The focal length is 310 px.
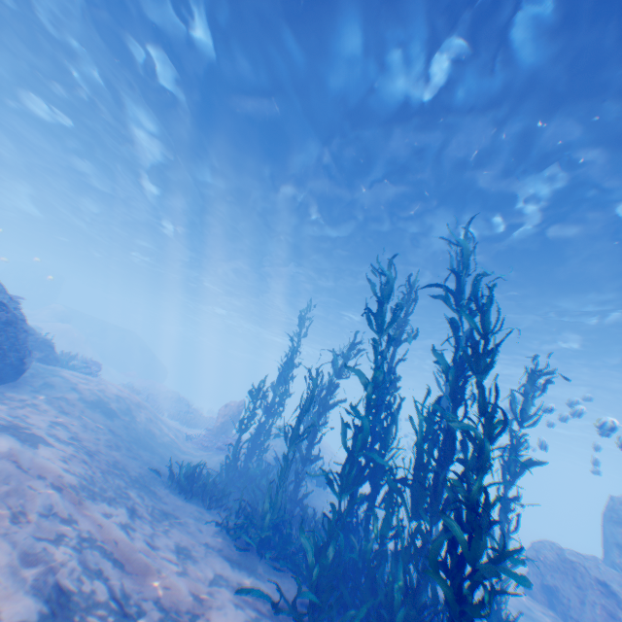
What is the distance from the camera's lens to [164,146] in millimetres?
15242

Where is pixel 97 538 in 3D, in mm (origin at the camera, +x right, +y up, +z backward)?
(-3108, -3321, -4531)

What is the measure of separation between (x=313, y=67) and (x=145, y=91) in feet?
24.8

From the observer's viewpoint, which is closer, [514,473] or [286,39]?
[514,473]

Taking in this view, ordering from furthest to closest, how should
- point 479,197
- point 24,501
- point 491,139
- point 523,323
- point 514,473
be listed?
point 523,323 → point 479,197 → point 491,139 → point 514,473 → point 24,501

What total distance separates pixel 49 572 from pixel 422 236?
51.3ft

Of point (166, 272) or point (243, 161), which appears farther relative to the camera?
point (166, 272)

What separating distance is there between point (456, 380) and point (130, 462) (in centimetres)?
842

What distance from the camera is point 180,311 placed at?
51.7 metres

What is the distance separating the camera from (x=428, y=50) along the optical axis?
8.24 meters

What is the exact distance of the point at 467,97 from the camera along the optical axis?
895cm

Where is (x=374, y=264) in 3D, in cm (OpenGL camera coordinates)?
(383, 278, -1870)

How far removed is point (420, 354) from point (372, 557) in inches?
1059

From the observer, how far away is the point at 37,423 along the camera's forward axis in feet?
23.1

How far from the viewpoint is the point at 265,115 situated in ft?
38.4

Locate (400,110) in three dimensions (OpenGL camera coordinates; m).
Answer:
(2.86, 6.39, -9.90)

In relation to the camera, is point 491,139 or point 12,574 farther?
point 491,139

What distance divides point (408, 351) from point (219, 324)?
31.4 metres

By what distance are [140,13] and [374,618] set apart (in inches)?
650

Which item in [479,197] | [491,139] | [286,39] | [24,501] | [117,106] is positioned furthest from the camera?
[117,106]

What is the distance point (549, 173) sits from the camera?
33.3ft

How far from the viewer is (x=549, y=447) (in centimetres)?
5269

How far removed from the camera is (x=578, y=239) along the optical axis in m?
12.1
